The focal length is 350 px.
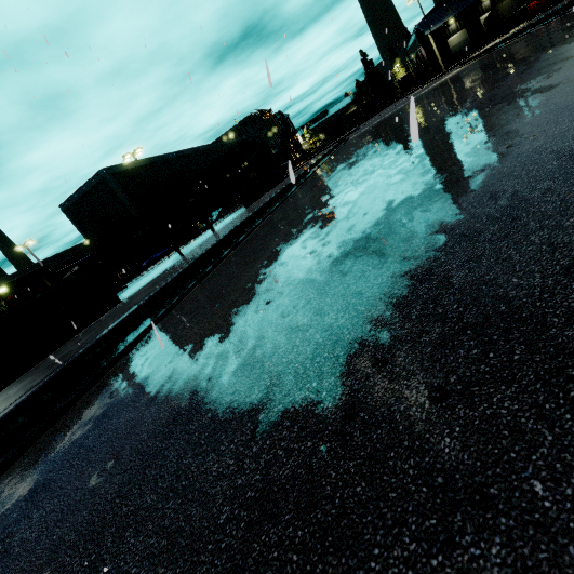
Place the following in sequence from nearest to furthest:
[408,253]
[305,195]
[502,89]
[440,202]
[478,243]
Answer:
[478,243] < [408,253] < [440,202] < [502,89] < [305,195]

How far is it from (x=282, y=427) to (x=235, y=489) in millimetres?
238

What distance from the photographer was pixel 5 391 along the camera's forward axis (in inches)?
207

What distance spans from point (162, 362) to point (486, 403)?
8.34 ft

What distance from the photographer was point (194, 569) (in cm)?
96

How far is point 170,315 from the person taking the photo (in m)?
4.60

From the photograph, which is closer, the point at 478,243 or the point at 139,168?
the point at 478,243

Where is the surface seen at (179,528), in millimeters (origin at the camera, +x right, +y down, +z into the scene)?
(-332, 755, 1129)

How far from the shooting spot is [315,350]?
5.18 feet

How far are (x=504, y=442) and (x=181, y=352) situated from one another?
8.06 ft

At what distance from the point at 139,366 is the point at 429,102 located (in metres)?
13.2

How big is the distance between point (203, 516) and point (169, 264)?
19.5 metres

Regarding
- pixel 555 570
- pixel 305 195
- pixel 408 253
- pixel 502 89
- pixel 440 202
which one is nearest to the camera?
pixel 555 570

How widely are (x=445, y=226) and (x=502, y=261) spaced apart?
2.12 ft

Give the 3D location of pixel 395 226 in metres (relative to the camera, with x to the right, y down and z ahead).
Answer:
(0.78, -0.43, 2.42)

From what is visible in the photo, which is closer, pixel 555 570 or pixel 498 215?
pixel 555 570

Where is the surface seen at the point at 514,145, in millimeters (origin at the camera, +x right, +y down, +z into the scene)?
(1676, -1046, 2422)

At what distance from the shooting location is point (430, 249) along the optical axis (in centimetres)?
177

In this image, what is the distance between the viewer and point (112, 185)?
1161 cm

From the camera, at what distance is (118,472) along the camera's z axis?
1.70 metres

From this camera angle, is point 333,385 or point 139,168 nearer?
point 333,385

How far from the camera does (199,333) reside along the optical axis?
9.82 ft

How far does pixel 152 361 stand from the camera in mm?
3081
